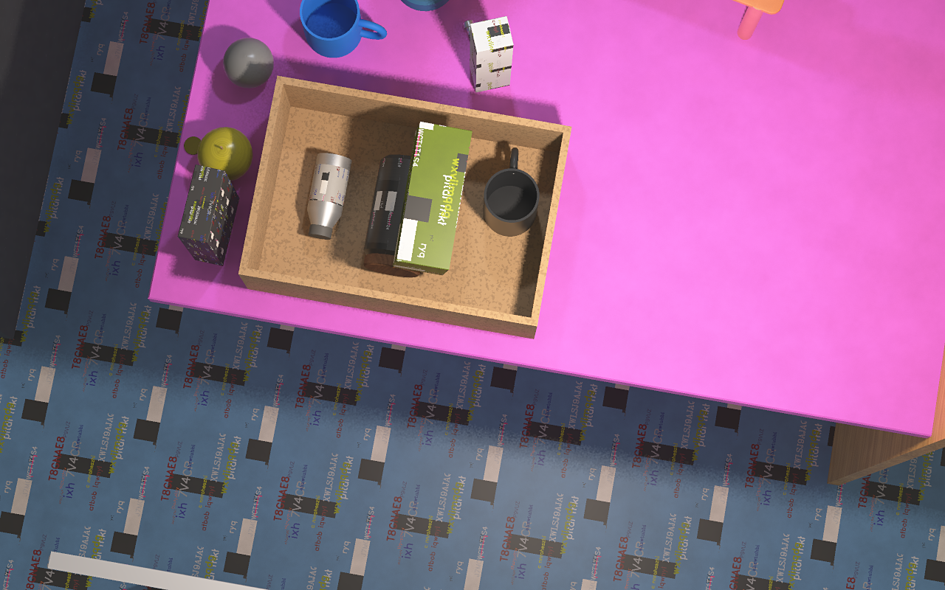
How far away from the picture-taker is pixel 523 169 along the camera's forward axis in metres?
2.770

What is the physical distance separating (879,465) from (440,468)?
77.1 cm

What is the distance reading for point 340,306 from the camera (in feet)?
9.001

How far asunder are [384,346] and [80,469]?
1.783ft

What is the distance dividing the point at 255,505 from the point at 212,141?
94.4 cm

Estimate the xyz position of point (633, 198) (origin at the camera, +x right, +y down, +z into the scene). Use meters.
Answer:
(0.213, -0.128, 2.768)

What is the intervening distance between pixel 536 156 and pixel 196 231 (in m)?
0.477

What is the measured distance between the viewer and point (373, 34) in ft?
9.092

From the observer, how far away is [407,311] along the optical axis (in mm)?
2692

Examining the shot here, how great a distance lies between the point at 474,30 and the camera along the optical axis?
8.511ft

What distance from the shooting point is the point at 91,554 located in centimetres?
346.6

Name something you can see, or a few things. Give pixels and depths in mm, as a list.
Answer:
- ball (248, 63): 2726 mm
- box (209, 215): 2586 mm

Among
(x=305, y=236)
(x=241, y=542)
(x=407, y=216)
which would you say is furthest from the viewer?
(x=241, y=542)

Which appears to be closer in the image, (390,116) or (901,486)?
(390,116)

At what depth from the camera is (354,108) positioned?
2731 millimetres

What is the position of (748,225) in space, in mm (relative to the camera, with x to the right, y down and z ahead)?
(363, -92, 2763)

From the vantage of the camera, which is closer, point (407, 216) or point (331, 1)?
point (407, 216)

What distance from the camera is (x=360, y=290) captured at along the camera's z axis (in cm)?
262.5
